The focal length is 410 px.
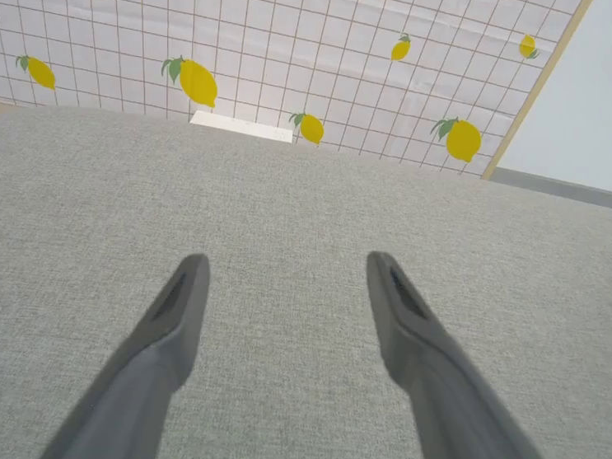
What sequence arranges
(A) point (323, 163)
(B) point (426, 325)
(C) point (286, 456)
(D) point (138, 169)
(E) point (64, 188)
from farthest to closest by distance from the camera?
(A) point (323, 163) → (D) point (138, 169) → (E) point (64, 188) → (C) point (286, 456) → (B) point (426, 325)

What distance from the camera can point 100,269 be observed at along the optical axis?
8.85 inches

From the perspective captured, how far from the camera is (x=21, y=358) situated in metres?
0.18

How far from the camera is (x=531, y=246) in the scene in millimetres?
338

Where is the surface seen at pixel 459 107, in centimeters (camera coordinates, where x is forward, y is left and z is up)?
(88.4, -31.8, 25.6)

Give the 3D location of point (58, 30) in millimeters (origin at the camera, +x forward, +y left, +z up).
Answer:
(778, 497, 402)

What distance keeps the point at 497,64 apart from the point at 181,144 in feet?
2.37

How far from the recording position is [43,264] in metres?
0.22

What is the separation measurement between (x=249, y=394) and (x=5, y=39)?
96.5 cm

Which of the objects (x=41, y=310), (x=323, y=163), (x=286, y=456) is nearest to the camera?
(x=286, y=456)

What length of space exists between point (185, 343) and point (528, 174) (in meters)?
1.30

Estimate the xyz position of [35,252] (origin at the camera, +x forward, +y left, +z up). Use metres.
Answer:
(0.226, 0.159, -0.013)

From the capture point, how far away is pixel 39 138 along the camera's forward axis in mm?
328

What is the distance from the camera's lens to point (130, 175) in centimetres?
30.4

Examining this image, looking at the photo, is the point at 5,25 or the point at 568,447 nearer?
the point at 568,447

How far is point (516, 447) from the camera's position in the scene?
0.06 m

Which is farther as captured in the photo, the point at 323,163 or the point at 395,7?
the point at 395,7

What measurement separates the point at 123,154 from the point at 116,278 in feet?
0.47

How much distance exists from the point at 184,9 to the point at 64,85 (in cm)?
32.6

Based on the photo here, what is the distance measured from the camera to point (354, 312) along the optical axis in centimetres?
23.9

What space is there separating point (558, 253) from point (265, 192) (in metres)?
0.24

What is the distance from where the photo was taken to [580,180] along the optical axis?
3.989 ft

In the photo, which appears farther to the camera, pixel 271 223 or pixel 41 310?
pixel 271 223
